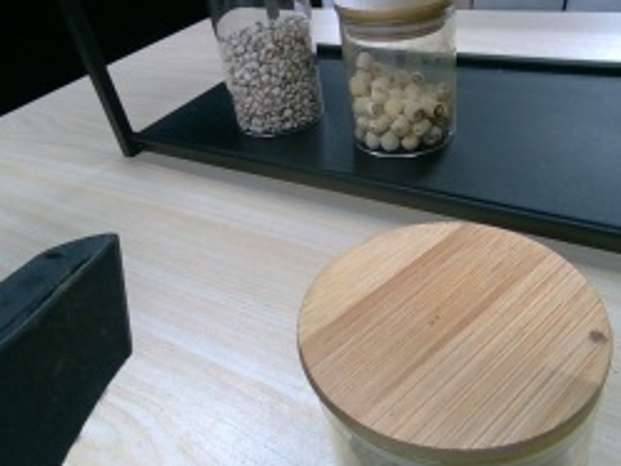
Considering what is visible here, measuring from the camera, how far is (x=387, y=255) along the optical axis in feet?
0.58

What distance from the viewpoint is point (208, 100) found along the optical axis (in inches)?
19.86

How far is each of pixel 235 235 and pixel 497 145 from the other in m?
0.19

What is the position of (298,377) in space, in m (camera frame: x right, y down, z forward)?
(-0.005, 0.064, 0.242)

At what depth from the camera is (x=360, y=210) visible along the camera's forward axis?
33.6cm

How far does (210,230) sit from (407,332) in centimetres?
21.6

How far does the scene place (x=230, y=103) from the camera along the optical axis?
1.601 feet

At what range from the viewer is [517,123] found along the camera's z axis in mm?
388

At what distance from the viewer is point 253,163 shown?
385 millimetres

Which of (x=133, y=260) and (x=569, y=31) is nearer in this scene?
(x=133, y=260)

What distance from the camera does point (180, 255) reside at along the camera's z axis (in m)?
0.33

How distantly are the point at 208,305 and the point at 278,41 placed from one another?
0.19 m

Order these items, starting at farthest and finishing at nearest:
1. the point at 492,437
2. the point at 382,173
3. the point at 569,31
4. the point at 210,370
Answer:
1. the point at 569,31
2. the point at 382,173
3. the point at 210,370
4. the point at 492,437

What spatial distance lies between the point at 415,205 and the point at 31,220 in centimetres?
27.0

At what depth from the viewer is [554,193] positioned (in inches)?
12.38

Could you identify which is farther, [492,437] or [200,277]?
[200,277]

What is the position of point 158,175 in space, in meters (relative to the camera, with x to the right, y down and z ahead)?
(-0.115, -0.044, 0.415)

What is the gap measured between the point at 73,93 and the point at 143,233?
334 mm

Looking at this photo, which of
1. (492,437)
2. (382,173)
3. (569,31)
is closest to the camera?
(492,437)

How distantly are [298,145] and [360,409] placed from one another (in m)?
0.29

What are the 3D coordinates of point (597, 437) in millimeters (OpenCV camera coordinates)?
(104, 74, 194)

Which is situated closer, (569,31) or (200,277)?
(200,277)

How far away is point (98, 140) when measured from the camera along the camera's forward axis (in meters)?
0.49
